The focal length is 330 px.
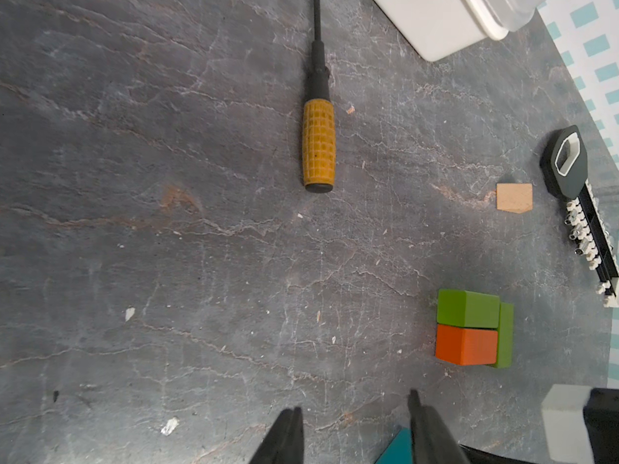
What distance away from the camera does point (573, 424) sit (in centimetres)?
14.9

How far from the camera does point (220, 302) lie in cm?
19.8

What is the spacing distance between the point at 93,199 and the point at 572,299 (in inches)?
24.22

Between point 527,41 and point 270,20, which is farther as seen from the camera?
point 527,41

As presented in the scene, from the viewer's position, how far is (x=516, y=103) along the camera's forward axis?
40.2 cm

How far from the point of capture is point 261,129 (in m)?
0.217

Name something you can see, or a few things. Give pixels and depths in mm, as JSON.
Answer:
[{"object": "orange wooden cuboid", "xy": [466, 346], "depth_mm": 273}]

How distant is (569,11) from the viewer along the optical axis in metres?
0.461

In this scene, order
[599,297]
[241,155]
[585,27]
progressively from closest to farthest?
1. [241,155]
2. [585,27]
3. [599,297]

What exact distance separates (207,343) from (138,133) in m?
0.109

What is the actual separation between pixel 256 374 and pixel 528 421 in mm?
391

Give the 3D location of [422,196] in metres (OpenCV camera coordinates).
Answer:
(0.106, -0.030, 0.295)

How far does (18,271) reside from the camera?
0.514 ft

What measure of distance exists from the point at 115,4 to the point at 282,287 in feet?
0.535

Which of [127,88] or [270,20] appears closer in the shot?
[127,88]

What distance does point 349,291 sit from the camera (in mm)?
245

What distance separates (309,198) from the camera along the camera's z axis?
0.761ft

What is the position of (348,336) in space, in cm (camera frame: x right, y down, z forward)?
(3.1, 7.3, 24.3)
